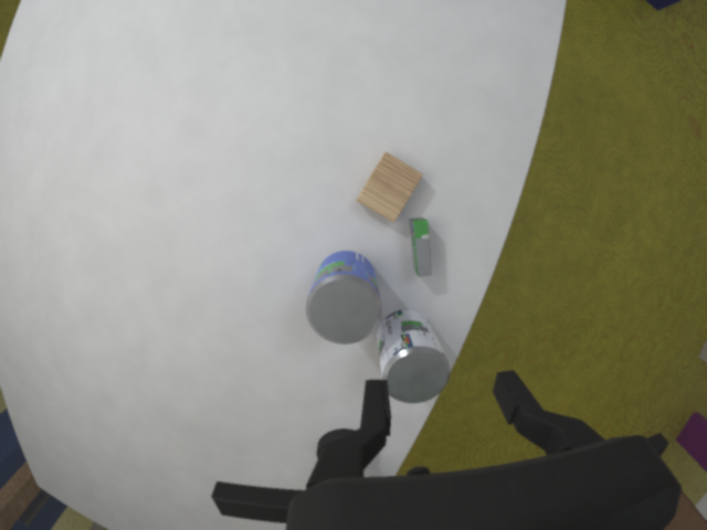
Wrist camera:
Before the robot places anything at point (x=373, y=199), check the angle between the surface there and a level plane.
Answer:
0 degrees
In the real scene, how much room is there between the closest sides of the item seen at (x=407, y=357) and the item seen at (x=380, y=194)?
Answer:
4.5 inches
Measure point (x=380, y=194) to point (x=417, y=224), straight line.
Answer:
2.1 inches
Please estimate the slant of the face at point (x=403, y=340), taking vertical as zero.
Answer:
0 degrees
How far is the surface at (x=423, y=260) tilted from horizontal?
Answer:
1 degree
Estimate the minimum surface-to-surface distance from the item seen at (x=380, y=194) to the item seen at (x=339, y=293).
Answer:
2.1 inches
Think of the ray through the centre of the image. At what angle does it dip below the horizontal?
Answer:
75 degrees
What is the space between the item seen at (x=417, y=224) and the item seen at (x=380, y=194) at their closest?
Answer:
0.7 inches
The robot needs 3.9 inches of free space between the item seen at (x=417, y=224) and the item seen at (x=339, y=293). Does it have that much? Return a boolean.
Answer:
false
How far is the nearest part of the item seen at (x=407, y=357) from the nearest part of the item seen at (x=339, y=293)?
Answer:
1.4 inches
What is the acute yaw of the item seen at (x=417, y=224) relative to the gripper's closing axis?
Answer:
84 degrees
